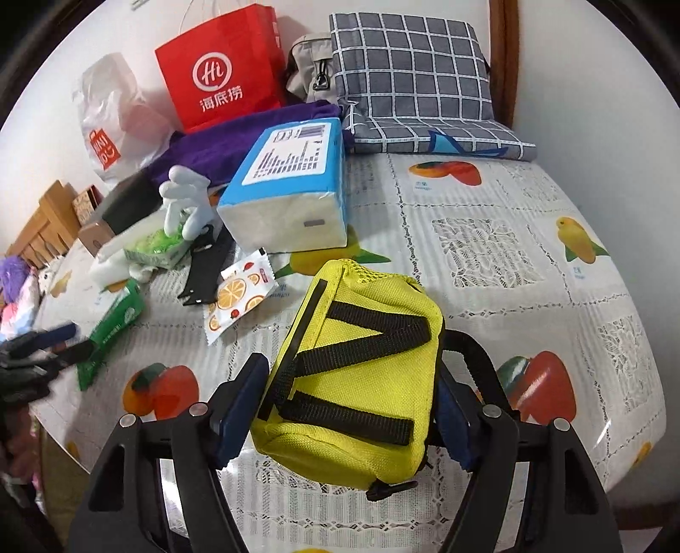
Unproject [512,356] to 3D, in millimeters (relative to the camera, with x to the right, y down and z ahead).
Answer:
(102, 41, 133)

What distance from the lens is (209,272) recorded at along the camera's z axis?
0.200 m

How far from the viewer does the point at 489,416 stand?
67mm

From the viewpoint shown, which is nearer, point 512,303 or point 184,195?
point 512,303

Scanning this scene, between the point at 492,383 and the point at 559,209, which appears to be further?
the point at 559,209

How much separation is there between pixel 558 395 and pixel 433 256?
13.5cm

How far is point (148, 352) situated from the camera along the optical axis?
163 millimetres

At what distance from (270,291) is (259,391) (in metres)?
0.085

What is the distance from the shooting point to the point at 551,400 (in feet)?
0.366

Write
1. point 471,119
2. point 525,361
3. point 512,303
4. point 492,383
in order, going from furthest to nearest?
point 471,119
point 512,303
point 525,361
point 492,383

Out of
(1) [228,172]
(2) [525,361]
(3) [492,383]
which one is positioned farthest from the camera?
(1) [228,172]

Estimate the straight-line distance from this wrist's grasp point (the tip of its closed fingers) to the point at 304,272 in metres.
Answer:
0.084

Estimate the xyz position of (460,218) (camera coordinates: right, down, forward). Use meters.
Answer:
(0.101, -0.063, 0.210)

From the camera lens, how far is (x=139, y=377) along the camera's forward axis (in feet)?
0.492

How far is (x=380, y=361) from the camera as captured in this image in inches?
4.05

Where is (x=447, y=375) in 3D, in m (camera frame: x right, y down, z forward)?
(0.039, 0.033, 0.092)

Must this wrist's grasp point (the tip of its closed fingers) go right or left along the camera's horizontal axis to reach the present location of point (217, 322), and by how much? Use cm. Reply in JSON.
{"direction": "left", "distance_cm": 8.7}

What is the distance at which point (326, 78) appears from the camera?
1.155 feet

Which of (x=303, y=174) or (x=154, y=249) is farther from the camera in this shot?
(x=154, y=249)

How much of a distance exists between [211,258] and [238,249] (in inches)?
1.03

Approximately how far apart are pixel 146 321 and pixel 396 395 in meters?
0.214

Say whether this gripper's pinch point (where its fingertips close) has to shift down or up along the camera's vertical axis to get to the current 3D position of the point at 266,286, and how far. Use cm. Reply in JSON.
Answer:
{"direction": "up", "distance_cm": 3.8}

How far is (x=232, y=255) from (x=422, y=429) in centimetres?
19.9

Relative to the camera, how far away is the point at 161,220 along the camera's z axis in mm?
222

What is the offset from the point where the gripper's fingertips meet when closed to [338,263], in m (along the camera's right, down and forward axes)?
(-0.005, -0.050, 0.005)

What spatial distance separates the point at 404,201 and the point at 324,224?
0.297 feet

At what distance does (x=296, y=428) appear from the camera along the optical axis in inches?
3.31
